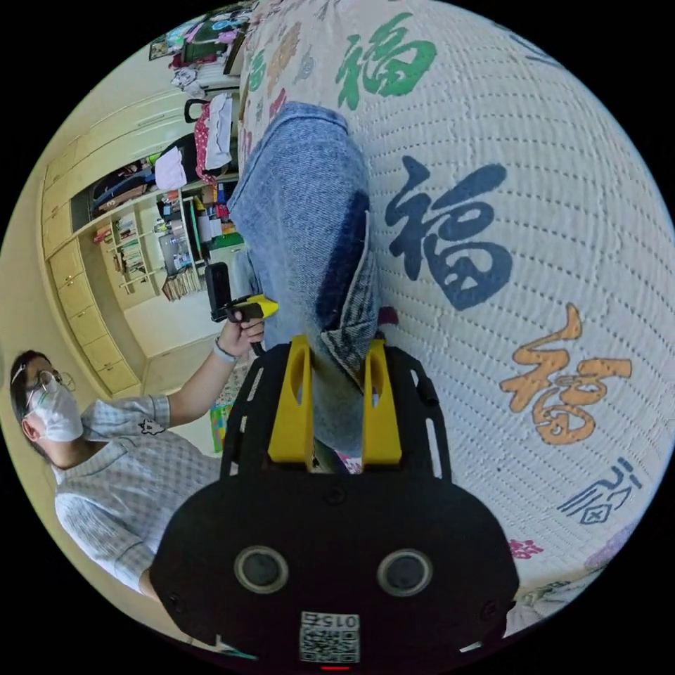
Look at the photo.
Tell me how far into the scene the point at column 394, row 410 sits, measured from the camera. I need it in meters. 0.074 meters or so.
Checking: how far is the point at column 402, row 181 from my camera right now? I need it in meters. Roughly 0.091 meters.
the point at column 187, row 342 further than 1.5 meters from cam
Yes or no? Yes.
